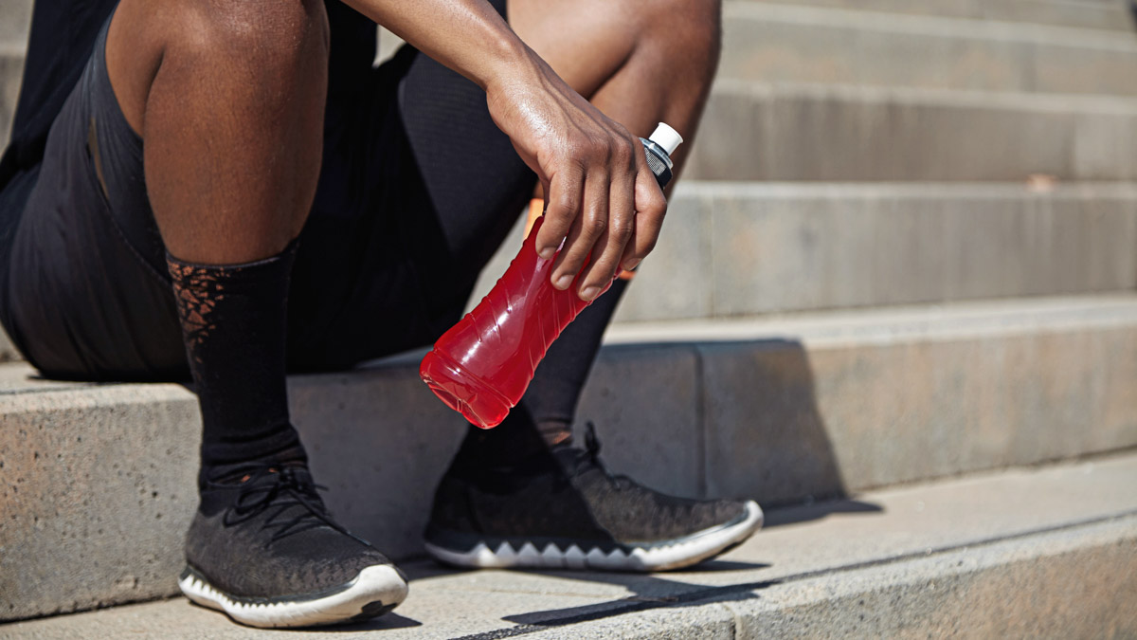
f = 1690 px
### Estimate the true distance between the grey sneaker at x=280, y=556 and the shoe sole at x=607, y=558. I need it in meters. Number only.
0.32

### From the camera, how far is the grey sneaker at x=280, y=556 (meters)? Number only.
1.25

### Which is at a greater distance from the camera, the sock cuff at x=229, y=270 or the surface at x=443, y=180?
surface at x=443, y=180

